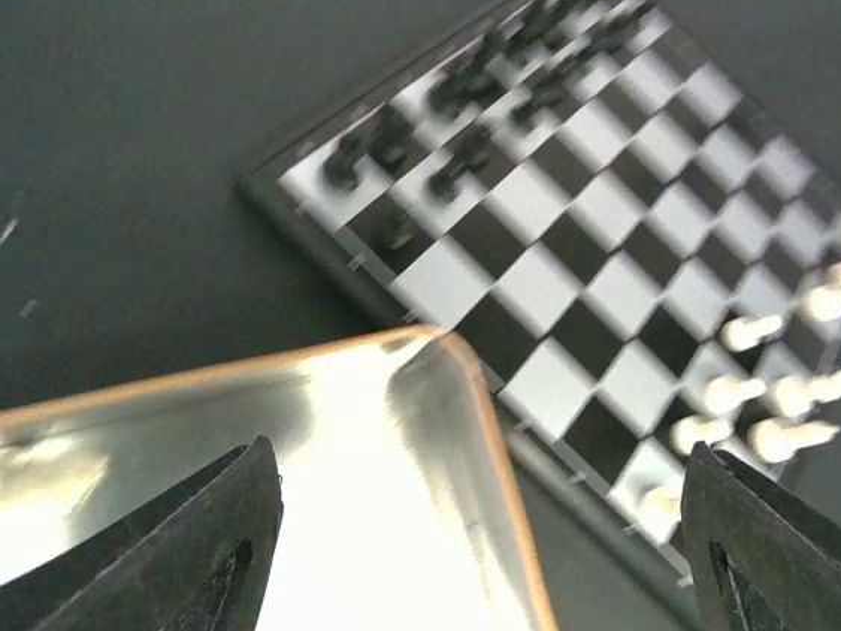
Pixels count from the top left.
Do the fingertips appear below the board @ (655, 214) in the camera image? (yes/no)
Yes.
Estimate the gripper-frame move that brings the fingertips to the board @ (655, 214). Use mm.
Right by 88 millimeters, down by 32 millimeters, forward by 221 millimeters.
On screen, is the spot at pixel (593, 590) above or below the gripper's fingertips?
Below.
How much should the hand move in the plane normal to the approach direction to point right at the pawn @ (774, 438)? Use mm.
Right by 136 millimeters, down by 116 millimeters.
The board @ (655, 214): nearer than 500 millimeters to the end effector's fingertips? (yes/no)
Yes.
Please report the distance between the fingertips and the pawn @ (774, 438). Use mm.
230 millimeters.
